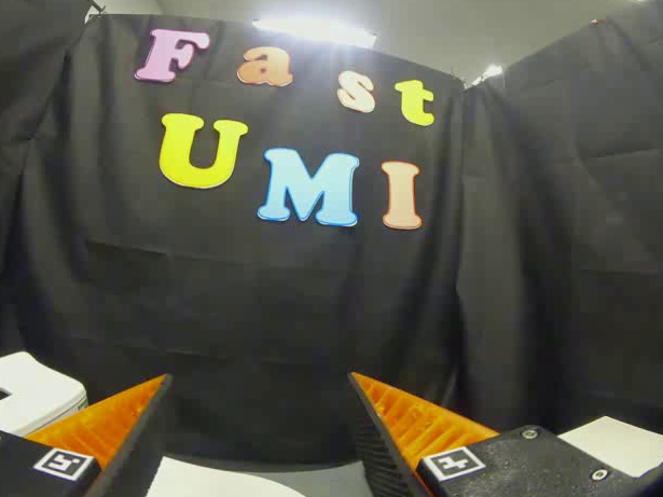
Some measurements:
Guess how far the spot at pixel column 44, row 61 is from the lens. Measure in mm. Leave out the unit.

834

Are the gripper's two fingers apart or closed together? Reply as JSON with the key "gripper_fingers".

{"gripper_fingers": "apart"}

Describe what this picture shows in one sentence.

A gripper with two orange fingers points toward a black cloth backdrop decorated with colourful letters spelling "Fast UMI".

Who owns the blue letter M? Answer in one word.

Unknown

